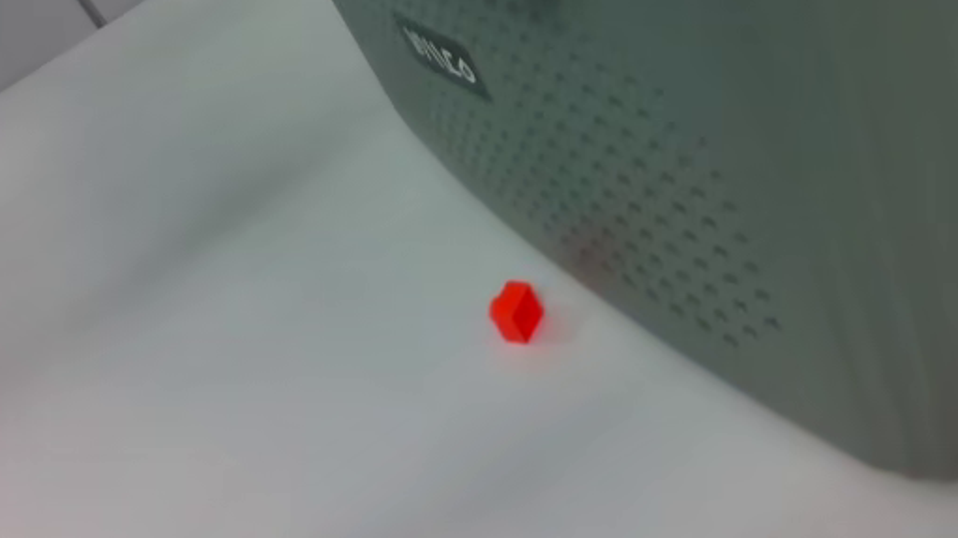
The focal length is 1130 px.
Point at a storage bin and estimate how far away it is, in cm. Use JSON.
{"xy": [728, 81], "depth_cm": 22.2}
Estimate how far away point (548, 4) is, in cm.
25.9
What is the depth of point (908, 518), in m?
0.296
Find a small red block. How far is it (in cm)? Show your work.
Pixel: (514, 310)
Endpoints: (500, 332), (535, 292)
Size in pixels = sqrt((535 - 500)**2 + (332 - 292)**2) = 53 px
Real size ~ 1.8 cm
Distance from the camera = focal length * real size / size in pixels = 1130 * 1.8 / 53 = 38.4 cm
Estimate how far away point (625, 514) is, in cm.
33.1
